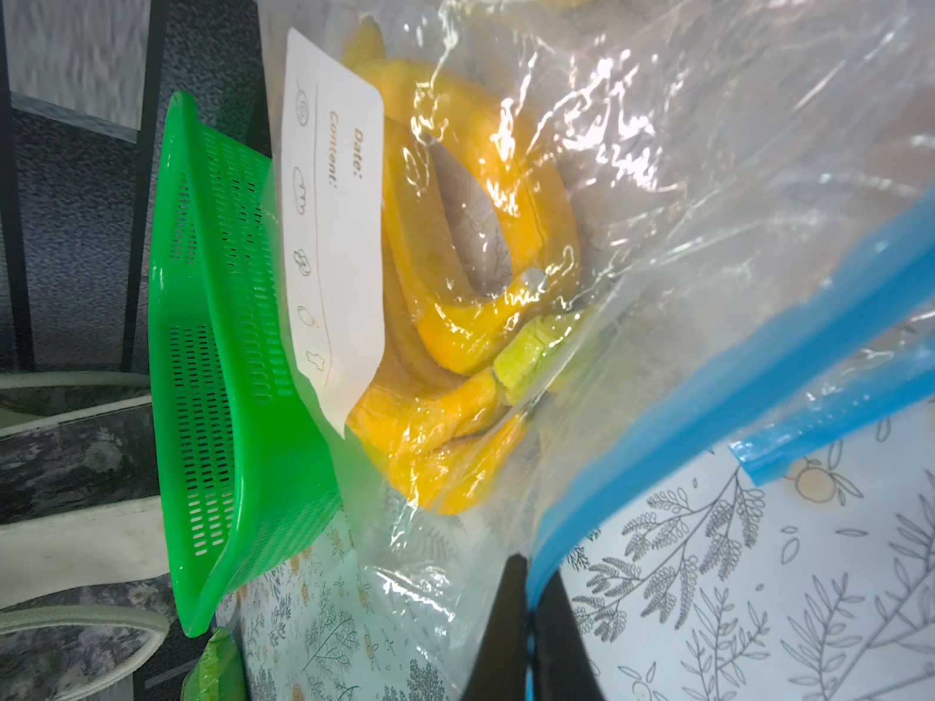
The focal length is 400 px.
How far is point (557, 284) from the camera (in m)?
0.148
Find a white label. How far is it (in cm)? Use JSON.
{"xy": [331, 106], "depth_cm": 14.2}
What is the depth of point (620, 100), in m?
0.126
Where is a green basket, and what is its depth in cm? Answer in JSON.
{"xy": [248, 485], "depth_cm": 20.4}
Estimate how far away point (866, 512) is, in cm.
11.4
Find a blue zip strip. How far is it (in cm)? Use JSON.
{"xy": [788, 446], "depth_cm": 12.6}
